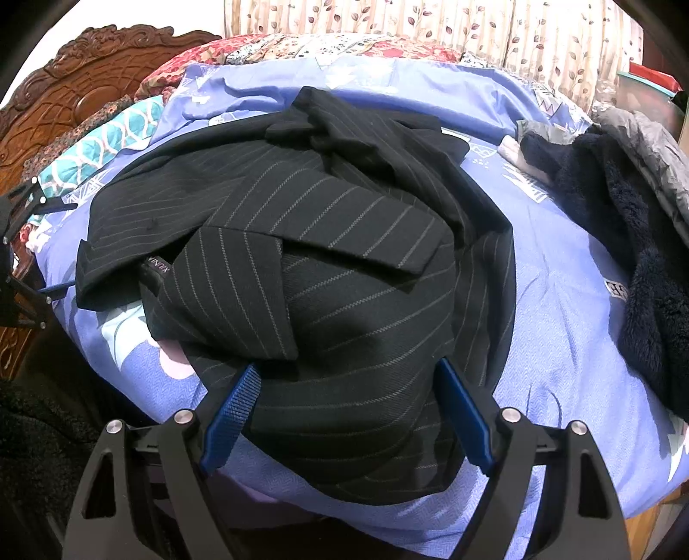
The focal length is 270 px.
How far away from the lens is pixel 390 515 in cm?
11.5

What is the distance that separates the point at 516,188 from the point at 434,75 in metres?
0.439

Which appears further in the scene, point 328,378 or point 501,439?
point 328,378

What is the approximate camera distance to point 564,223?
290 mm

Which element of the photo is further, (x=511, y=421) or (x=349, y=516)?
(x=349, y=516)

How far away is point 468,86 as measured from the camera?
1.540 feet

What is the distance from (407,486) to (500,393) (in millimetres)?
108

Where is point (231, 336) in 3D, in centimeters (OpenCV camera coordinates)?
(-5.0, 1.8, 10.6)

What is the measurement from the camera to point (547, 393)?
155 mm

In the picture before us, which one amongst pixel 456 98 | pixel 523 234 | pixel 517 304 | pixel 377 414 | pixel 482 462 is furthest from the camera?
pixel 456 98

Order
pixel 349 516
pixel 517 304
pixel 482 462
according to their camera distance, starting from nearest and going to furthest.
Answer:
pixel 482 462, pixel 349 516, pixel 517 304

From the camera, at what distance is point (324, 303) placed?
10.1 cm

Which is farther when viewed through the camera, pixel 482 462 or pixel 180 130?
pixel 180 130

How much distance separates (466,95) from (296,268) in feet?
2.309

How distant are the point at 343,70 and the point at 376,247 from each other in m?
0.749

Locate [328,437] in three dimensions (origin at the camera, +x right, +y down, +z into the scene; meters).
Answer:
(-0.007, 0.058, 0.096)

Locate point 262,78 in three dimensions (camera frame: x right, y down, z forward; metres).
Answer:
(-0.254, -0.656, 0.571)

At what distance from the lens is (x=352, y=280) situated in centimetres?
10.3

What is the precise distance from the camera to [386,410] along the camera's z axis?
9.5 centimetres

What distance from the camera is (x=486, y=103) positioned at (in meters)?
0.471

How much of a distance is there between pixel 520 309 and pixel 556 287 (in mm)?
72

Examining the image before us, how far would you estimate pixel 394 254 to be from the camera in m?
0.105
